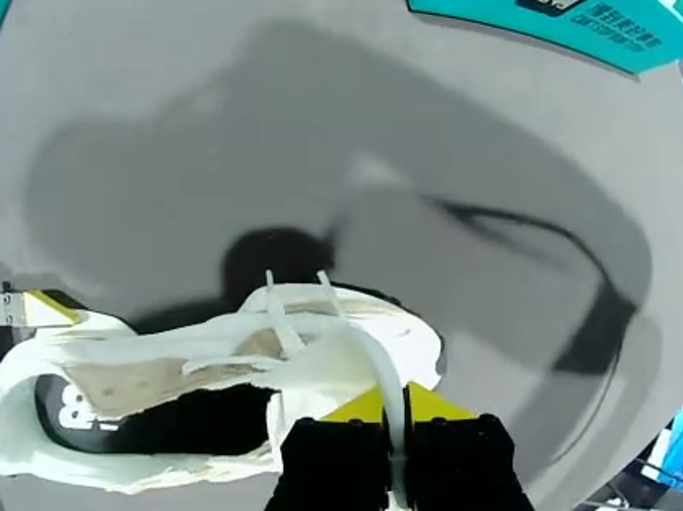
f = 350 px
How far away does the surface at (370, 171) sit from the point where this was shot? Use millimetres.
Answer: Roughly 234 millimeters
Between the surface at (534, 289) and the surface at (156, 176), what's closest to the camera?
Answer: The surface at (156, 176)
Please report the distance between the lens and the surface at (195, 495). Use millimetres.
Answer: Roughly 209 millimeters
dist the surface at (189, 277) to the surface at (195, 495)? Use millimetres.
Answer: Roughly 173 millimeters
So how far is the surface at (321, 59) from the surface at (534, 289)? Use millimetres.
Answer: Roughly 256 millimeters
